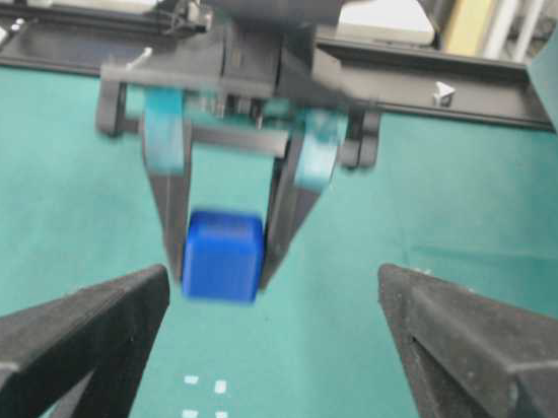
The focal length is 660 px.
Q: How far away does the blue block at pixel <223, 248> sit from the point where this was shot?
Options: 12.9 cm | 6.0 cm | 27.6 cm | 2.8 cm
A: 27.6 cm
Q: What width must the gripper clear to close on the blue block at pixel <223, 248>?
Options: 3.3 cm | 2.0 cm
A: 3.3 cm
